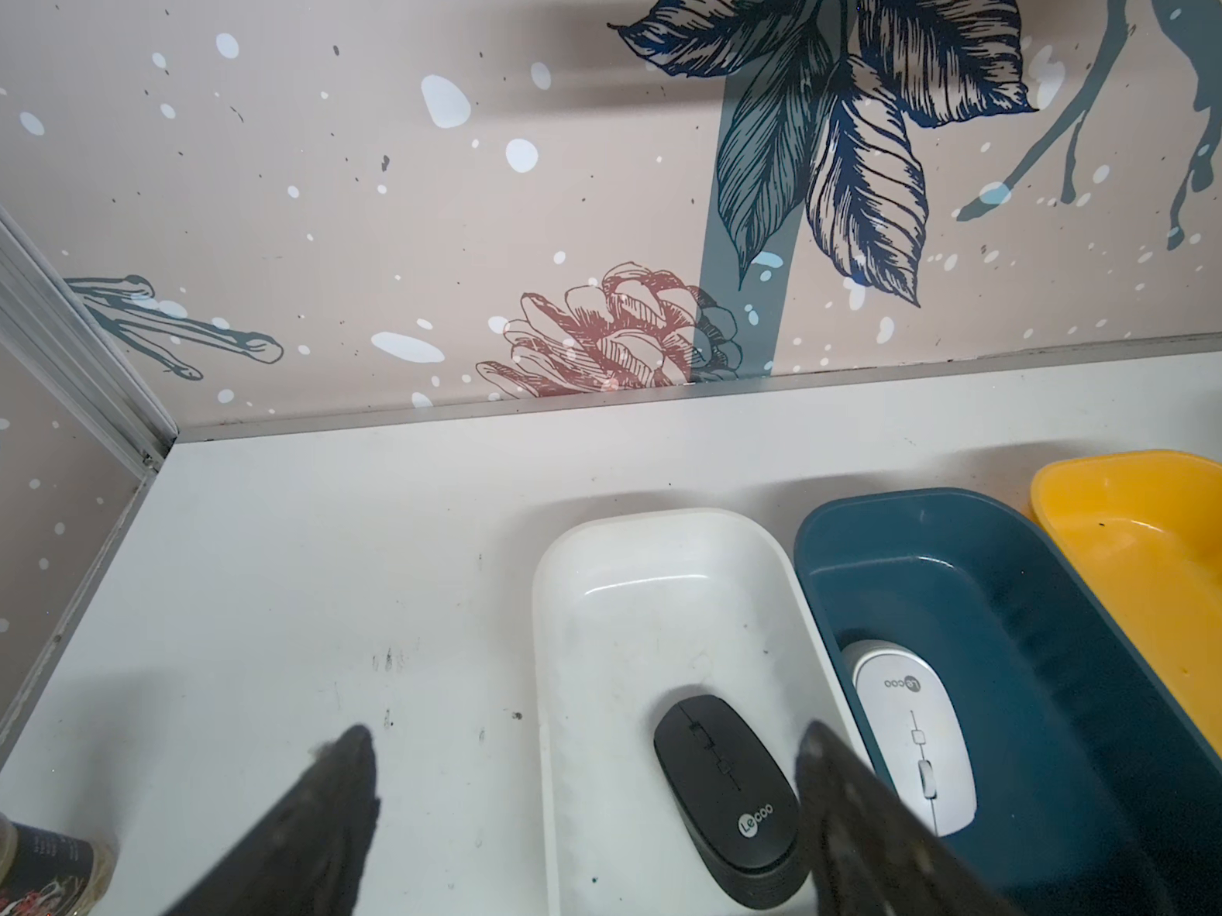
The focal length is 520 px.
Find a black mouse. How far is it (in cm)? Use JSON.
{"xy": [734, 794], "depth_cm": 28.0}
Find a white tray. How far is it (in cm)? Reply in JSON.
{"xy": [672, 610], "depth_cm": 37.5}
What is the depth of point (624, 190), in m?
0.42
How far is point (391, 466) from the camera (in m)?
0.47
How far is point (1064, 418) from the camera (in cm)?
48.4
